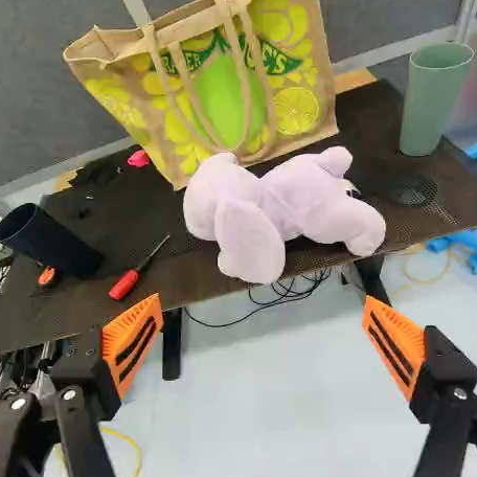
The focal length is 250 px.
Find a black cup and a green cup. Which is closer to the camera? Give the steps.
Black cup: pixel (45, 241), depth ≈ 45.4 cm
Green cup: pixel (432, 99), depth ≈ 40.3 cm
Comparison: 40.3 < 45.4
Answer: green cup
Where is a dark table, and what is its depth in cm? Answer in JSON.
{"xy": [415, 225], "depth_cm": 42.3}
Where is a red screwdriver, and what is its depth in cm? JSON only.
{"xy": [129, 282], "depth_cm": 49.6}
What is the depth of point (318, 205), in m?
0.357
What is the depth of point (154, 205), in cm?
63.3
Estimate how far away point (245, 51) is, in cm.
47.9
